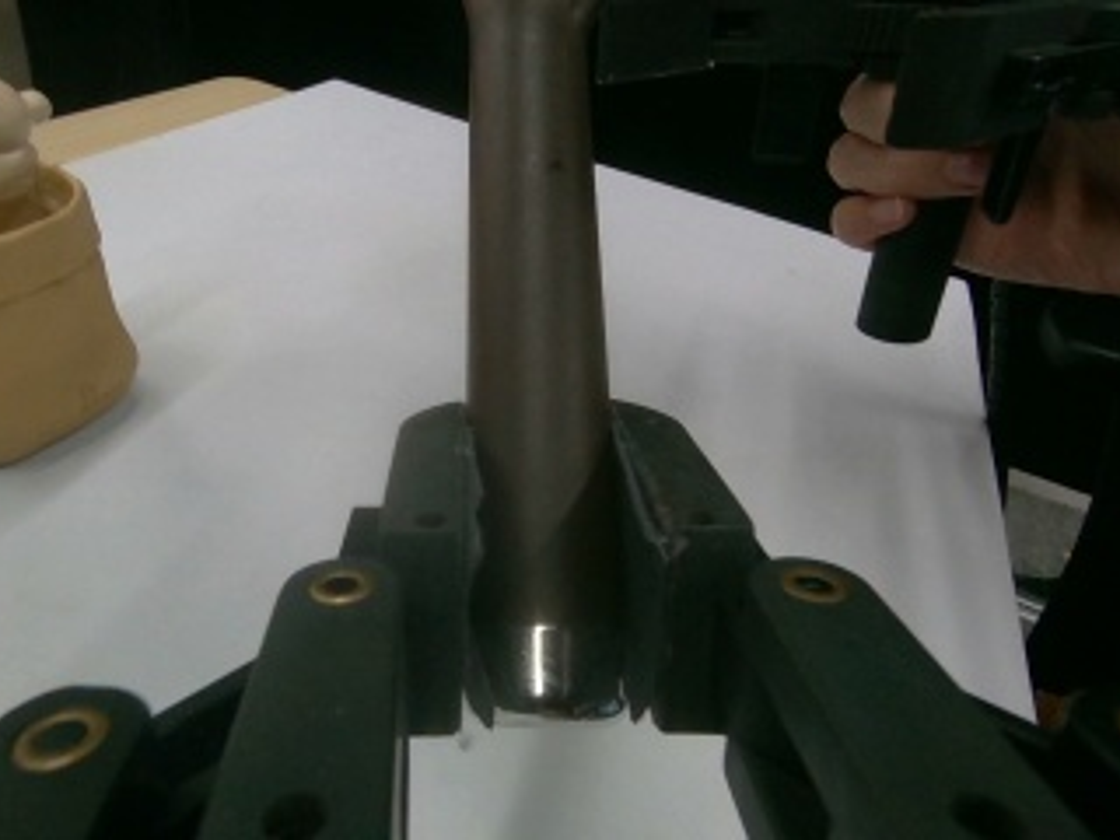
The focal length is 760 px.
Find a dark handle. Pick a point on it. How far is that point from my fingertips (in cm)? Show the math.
Where the fingertips would meet: pixel (528, 471), depth ≈ 11.4 cm
Dark handle: pixel (901, 288), depth ≈ 24.8 cm
Ahead = object depth - fingertip depth = 24.8 - 11.4 = 13.4 cm
Right of the fingertips ≈ 13.4 cm
Down from the fingertips ≈ -5.1 cm
Total distance = √(ahead² + right² + down²) = √(13.4² + 13.4² + (-5.1)²) = 19.6 cm
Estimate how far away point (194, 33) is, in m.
1.218
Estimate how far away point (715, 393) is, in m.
0.350
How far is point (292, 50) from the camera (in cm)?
115.0
